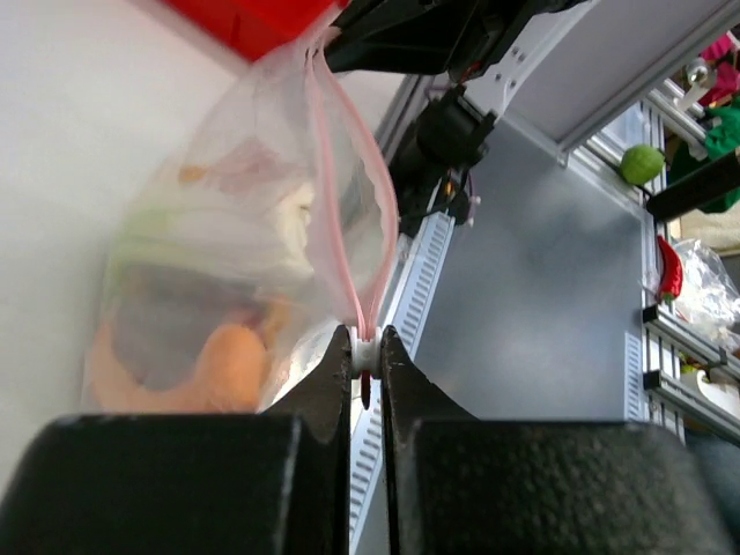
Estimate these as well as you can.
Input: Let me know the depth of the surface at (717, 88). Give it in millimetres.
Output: approx. 1192 mm
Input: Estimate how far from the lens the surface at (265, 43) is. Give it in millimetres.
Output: approx. 551 mm
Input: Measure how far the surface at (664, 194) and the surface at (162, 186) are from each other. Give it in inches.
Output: approx. 35.9 in
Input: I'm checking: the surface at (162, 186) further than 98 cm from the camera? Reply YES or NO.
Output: NO
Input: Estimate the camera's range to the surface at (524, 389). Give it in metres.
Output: approx. 0.575 m
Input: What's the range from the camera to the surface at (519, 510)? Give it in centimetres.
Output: approx. 3.0 cm
